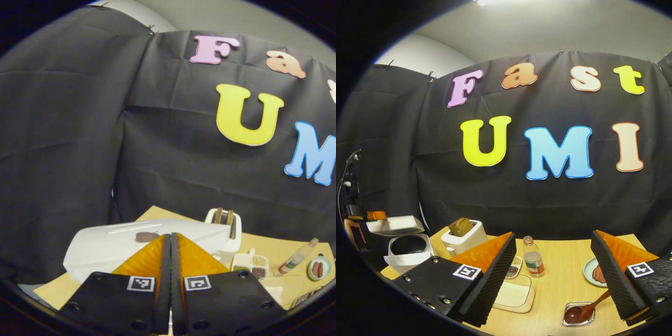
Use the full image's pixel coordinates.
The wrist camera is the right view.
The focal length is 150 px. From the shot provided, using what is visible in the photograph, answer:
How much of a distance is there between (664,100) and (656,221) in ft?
3.08

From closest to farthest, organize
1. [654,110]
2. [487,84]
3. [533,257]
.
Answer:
1. [533,257]
2. [654,110]
3. [487,84]

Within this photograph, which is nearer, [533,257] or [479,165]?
[533,257]

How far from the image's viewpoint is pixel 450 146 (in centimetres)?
93.6

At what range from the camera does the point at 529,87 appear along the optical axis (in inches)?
31.91

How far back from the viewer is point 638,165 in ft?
1.84

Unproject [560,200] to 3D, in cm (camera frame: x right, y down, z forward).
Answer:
(29.3, 20.0, 73.4)

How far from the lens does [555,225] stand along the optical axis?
743 mm

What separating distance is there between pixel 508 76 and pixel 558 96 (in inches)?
15.71

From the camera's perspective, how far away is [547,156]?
0.76 metres

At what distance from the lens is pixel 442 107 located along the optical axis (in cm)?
95.3

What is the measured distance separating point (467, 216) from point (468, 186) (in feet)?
0.75

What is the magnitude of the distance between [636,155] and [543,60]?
3.192 ft

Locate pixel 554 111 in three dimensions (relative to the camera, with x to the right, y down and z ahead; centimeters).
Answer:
(26.3, -36.3, 75.5)

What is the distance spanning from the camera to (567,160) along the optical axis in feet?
2.40

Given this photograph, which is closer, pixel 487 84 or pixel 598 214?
pixel 598 214

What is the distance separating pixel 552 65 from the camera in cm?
76.9

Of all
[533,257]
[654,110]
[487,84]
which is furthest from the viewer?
[487,84]

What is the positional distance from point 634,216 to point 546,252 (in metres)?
0.55

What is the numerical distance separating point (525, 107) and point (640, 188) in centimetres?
84.4

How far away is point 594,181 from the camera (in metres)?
0.67

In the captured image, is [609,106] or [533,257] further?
[609,106]

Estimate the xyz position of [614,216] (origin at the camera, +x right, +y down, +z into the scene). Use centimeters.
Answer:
(57.9, 31.1, 60.9)
